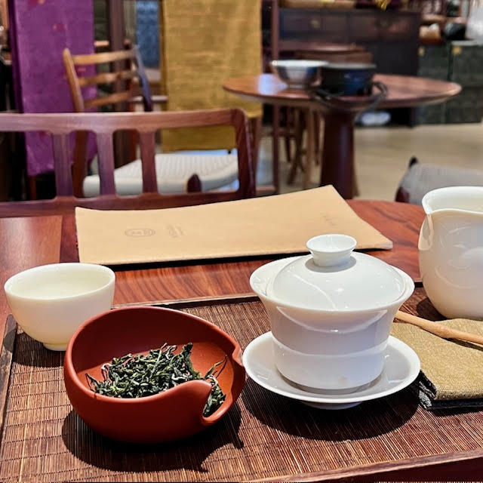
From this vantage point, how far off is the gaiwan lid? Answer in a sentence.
Judging by eye, the gaiwan lid is 621mm from the camera.

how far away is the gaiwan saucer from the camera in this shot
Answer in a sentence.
In camera coordinates, the gaiwan saucer has a depth of 617mm.

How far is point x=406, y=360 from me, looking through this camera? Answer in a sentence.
From the viewpoint of this photo, point x=406, y=360 is 669mm away.

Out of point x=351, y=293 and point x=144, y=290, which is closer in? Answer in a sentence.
Of point x=351, y=293 and point x=144, y=290, the shallower in depth is point x=351, y=293.

